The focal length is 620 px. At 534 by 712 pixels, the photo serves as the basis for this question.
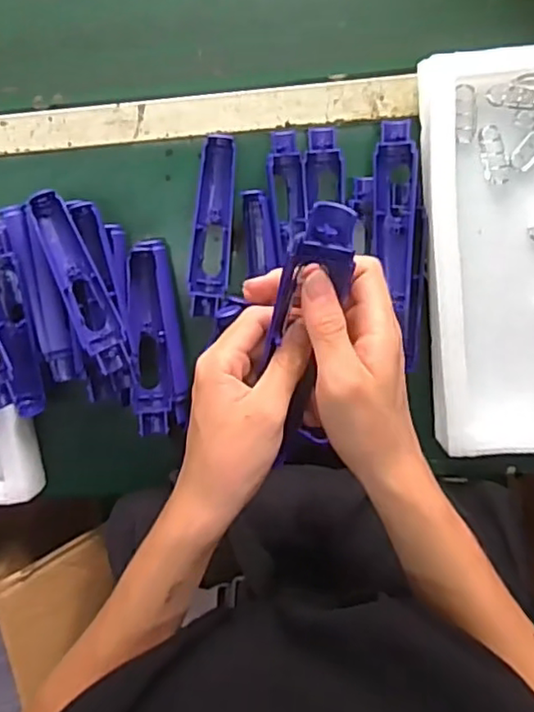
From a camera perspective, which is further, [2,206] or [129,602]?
[2,206]

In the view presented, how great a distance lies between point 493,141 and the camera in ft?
1.816

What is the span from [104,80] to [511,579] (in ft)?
1.834

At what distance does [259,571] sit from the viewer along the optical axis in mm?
476

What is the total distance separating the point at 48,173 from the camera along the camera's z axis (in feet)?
1.931

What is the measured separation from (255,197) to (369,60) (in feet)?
0.574

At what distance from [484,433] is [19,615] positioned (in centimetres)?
47.9

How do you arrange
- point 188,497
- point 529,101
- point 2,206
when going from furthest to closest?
1. point 2,206
2. point 529,101
3. point 188,497

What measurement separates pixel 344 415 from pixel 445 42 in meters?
0.403

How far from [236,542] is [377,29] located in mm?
466

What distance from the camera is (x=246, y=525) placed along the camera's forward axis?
0.505 meters

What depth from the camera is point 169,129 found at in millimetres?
578

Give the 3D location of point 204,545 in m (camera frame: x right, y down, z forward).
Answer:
(-0.037, 0.101, 0.381)

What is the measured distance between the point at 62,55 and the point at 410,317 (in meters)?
0.425

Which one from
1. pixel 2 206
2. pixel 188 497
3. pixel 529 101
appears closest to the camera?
pixel 188 497

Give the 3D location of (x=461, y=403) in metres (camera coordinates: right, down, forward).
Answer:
(0.169, 0.034, 0.589)

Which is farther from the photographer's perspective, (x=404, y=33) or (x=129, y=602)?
(x=404, y=33)

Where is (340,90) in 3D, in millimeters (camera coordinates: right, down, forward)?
(71, -256, 567)

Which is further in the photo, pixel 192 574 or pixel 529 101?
pixel 529 101

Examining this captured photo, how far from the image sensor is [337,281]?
36.5 cm

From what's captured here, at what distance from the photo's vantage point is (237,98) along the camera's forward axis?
57.3 centimetres

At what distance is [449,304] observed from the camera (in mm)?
567

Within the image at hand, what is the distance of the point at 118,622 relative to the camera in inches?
15.19
